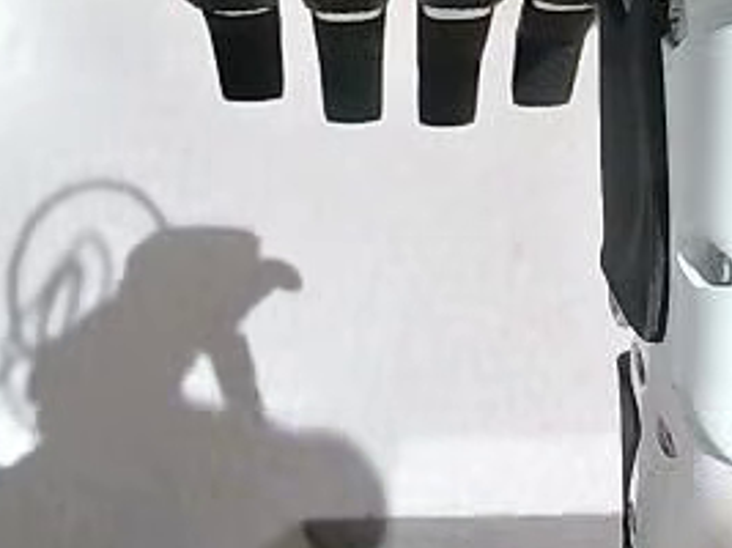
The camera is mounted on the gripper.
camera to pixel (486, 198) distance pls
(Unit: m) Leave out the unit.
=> 0.706
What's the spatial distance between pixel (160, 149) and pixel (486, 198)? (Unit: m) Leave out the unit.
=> 0.254
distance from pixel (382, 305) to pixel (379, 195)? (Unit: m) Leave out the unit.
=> 0.084
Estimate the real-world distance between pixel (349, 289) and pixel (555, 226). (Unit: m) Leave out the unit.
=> 0.180
